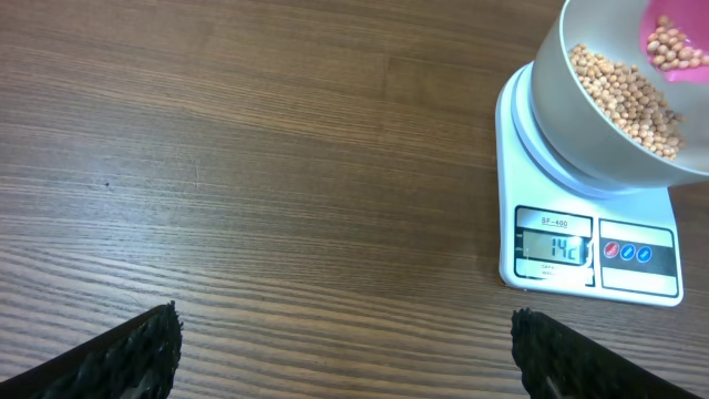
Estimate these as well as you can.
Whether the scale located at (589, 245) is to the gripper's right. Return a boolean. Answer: true
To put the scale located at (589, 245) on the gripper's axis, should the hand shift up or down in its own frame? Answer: To aim directly at the scale located at (589, 245), the end effector must shift, in its own frame, down.
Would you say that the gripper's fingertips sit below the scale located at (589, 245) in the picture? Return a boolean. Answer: True.
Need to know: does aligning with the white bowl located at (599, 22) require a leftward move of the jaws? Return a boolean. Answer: false
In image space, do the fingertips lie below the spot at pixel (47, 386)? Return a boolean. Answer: False.
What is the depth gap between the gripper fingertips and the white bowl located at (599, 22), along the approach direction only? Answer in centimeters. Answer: The white bowl located at (599, 22) is 26.4 cm ahead.
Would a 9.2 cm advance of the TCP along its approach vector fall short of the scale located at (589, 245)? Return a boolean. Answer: true
